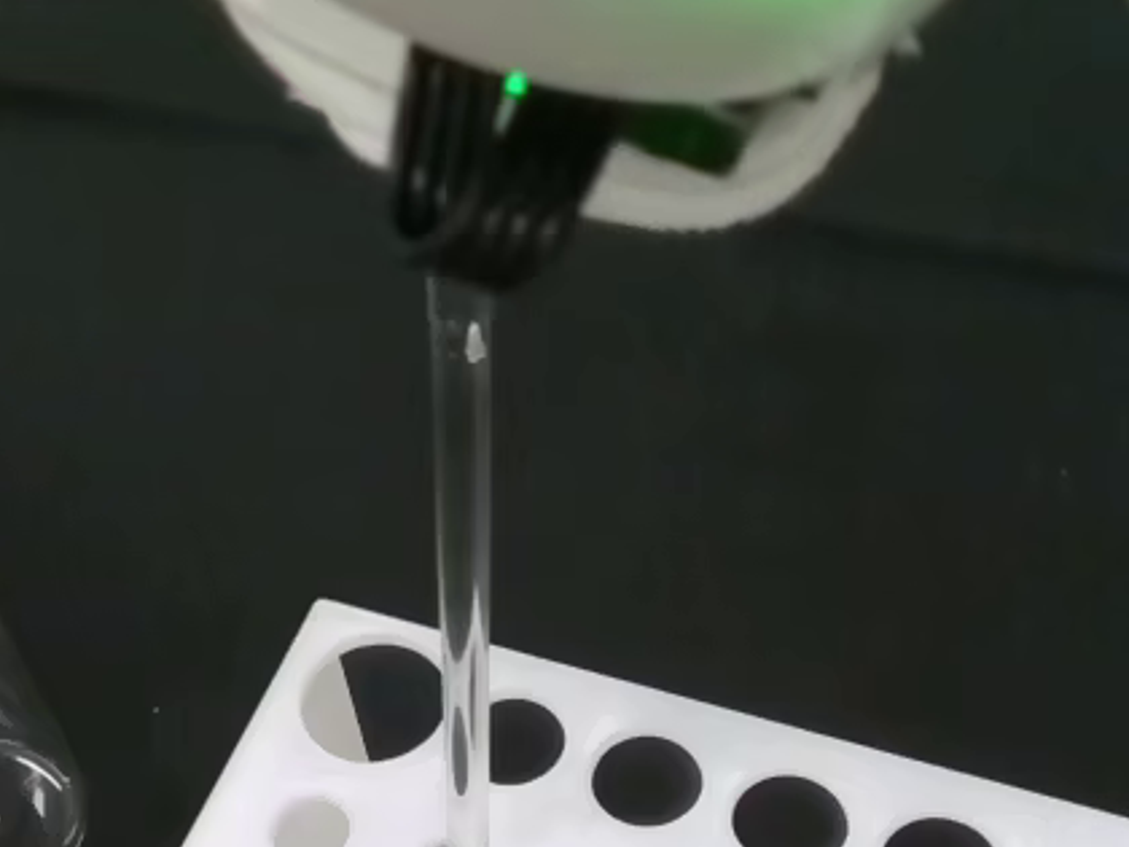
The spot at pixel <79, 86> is 0.0 centimetres above the table.
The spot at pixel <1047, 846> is 8.9 centimetres above the table.
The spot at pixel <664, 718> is 8.9 centimetres above the table.
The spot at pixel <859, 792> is 9.0 centimetres above the table.
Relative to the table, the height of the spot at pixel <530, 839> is 8.8 centimetres.
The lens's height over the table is 37.6 centimetres.
